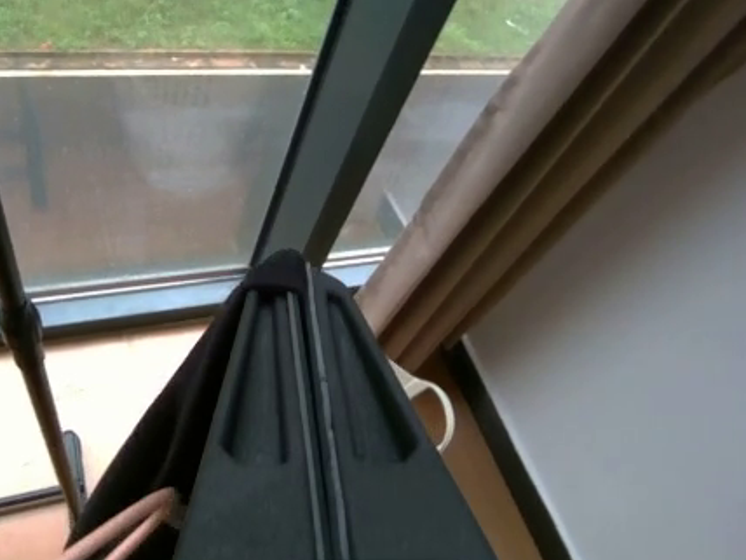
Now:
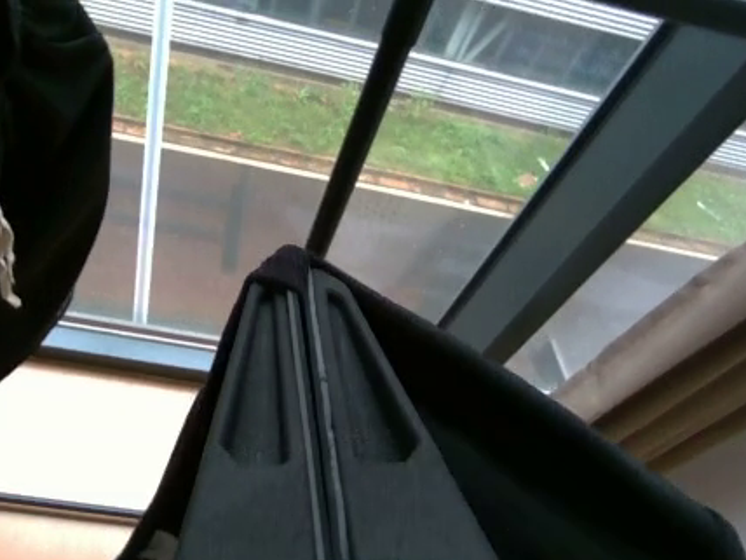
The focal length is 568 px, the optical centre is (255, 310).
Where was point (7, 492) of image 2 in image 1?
out of view
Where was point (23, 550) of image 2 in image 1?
out of view
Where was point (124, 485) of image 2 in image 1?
out of view
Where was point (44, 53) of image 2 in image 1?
out of view
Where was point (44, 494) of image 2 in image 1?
out of view
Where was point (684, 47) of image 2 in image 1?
out of view
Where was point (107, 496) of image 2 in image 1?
out of view
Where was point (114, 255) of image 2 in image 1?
out of view
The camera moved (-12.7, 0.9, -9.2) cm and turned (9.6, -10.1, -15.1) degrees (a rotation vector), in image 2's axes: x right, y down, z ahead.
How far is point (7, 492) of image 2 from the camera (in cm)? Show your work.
Match in image 1: out of view, so can't triangulate
Depth ≈ 120.5 cm
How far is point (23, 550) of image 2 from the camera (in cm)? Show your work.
Match in image 1: out of view, so can't triangulate
Depth ≈ 114.8 cm
